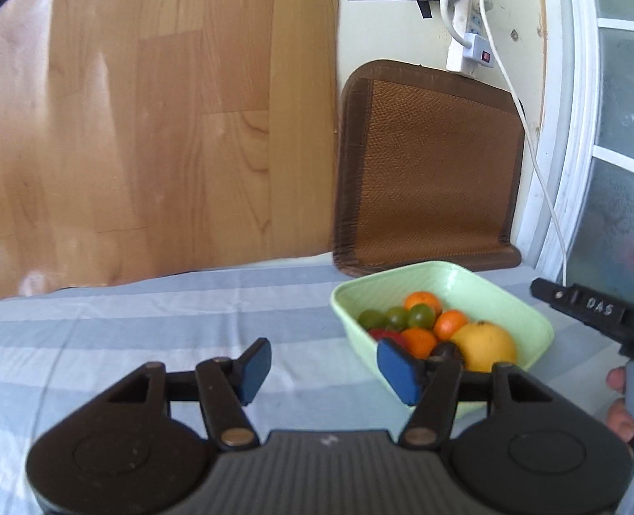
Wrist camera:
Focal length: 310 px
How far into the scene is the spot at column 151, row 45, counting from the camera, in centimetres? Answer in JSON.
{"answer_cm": 28.3}
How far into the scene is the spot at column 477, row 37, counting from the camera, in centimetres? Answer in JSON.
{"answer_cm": 30.2}
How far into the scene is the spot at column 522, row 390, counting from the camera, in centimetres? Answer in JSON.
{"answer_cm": 7.2}
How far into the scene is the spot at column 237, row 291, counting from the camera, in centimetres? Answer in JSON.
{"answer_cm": 37.9}
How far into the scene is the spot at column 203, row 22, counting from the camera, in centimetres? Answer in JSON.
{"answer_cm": 28.8}
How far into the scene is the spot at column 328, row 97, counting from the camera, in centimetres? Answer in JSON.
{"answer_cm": 37.2}
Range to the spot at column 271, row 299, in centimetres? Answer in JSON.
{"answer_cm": 36.2}
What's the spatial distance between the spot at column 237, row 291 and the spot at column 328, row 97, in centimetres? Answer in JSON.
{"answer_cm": 28.1}
